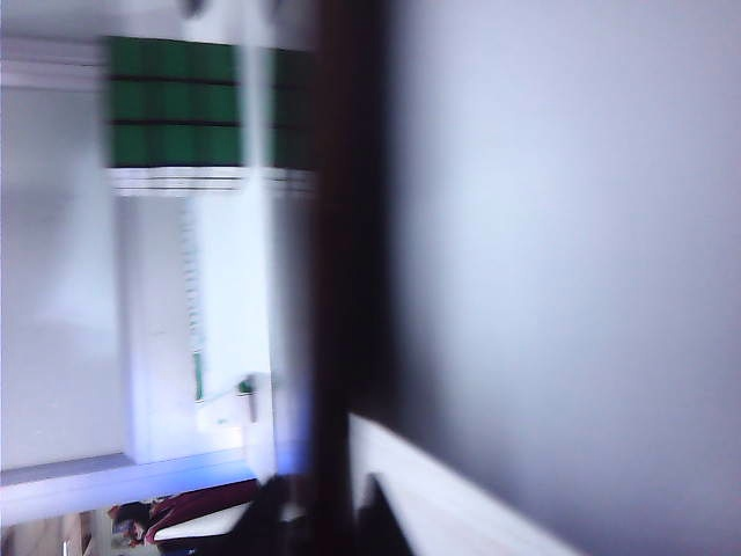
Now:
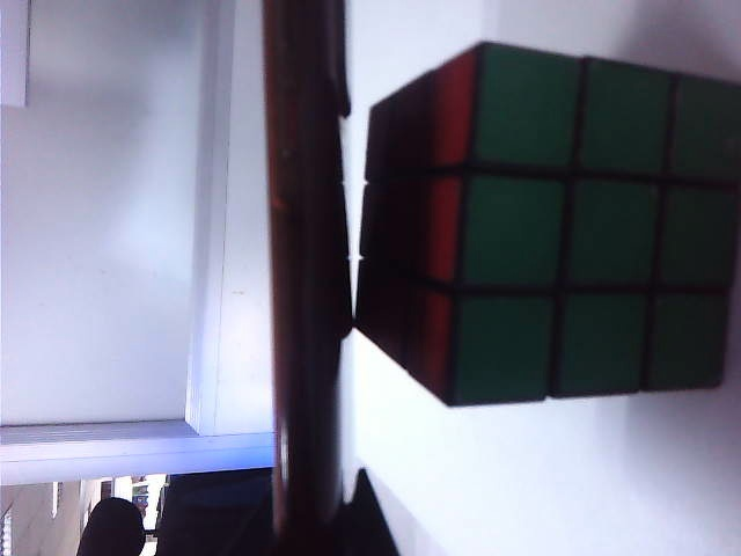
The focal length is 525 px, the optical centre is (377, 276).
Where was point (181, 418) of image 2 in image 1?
[119, 452]
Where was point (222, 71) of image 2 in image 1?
hidden
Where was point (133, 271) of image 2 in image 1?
[65, 330]
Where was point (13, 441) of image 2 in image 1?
out of view
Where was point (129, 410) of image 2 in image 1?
[71, 452]
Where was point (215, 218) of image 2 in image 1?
[131, 274]
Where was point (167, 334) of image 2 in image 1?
[99, 380]
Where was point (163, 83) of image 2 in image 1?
[78, 177]
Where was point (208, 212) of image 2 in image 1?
[125, 271]
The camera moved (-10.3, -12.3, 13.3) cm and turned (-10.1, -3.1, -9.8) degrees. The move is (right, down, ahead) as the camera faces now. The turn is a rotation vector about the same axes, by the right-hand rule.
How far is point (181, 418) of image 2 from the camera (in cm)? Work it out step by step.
In image 1: (119, 452)
Lens distortion: small
Corrected for the turn = (119, 452) rotated by (10.1, 3.1, 9.8) degrees = (145, 311)
Parallax in y = 311 - 418 = -107 px
Pixels from centre = 311 - 276 = 35 px
Depth = (focal length * move down - pixels from centre * move ahead) / parallax = (525 * (-12.3) - 35 * 13.3) / (-107) = (-6457.5 - 465.5) / (-107) = -6923 / (-107) = 64.7 cm
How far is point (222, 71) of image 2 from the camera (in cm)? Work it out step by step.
In image 1: hidden, so can't triangulate
Depth ~ 60.8 cm
